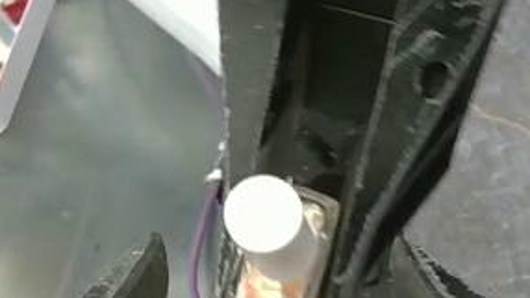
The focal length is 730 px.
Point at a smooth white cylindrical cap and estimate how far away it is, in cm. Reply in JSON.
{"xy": [265, 223], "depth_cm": 14.3}
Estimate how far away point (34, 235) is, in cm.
64.0
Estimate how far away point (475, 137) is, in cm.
60.4
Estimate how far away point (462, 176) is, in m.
0.589
